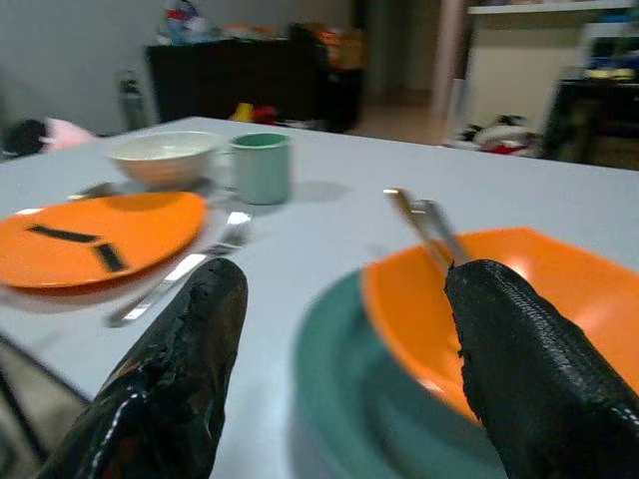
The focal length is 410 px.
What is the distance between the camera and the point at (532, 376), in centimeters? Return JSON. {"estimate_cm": 6.5}
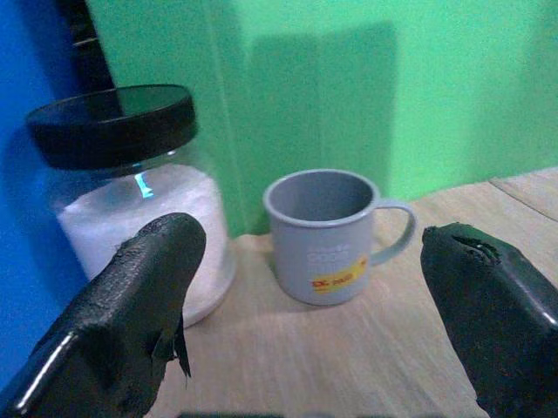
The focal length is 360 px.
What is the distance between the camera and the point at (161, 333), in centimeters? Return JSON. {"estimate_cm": 7.6}
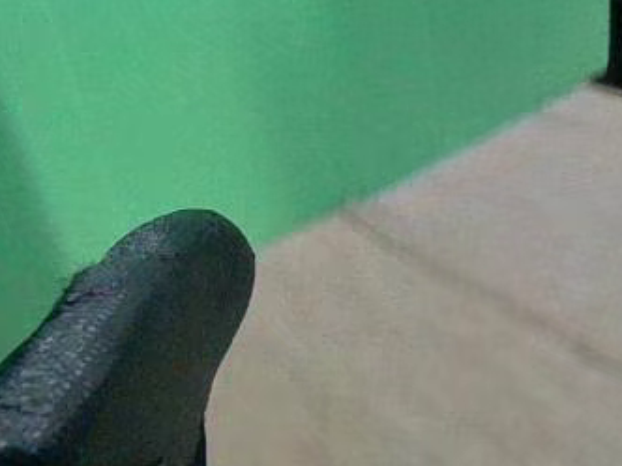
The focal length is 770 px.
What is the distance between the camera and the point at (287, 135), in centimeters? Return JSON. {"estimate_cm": 37.2}
